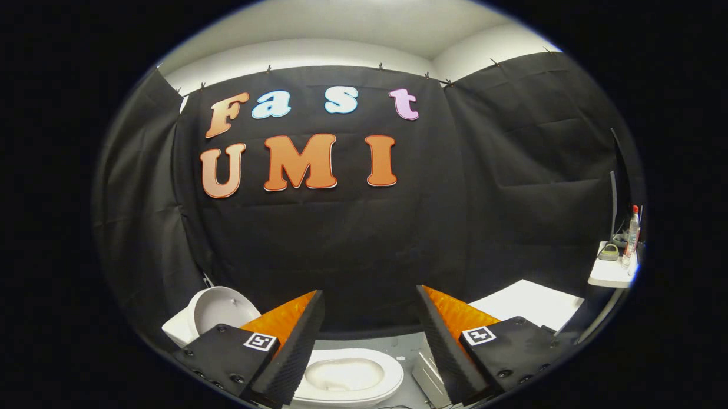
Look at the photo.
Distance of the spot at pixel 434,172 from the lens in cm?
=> ~124.9 cm
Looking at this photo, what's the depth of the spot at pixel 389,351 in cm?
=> ~93.3 cm
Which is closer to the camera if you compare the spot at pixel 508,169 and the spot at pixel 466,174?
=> the spot at pixel 508,169
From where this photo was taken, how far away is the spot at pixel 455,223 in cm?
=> ~122.3 cm
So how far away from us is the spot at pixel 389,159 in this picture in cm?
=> ~118.1 cm
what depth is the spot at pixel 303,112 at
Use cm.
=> ~108.5 cm
